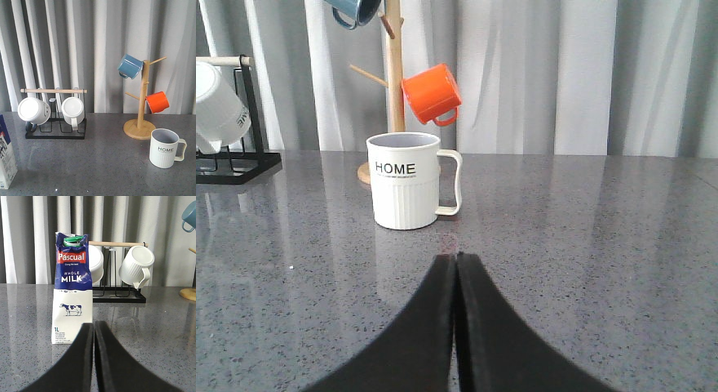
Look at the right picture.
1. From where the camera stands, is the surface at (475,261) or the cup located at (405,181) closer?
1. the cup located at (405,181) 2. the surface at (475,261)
2.
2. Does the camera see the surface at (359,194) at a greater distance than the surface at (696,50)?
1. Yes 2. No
2.
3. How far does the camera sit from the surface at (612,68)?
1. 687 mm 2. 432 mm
1.
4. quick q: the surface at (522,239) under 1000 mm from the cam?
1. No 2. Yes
2.
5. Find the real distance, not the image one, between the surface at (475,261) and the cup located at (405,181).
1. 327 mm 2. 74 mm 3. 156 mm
1.
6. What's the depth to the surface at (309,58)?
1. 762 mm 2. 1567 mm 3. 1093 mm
1.
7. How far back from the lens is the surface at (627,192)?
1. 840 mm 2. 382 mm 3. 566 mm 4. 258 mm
3.
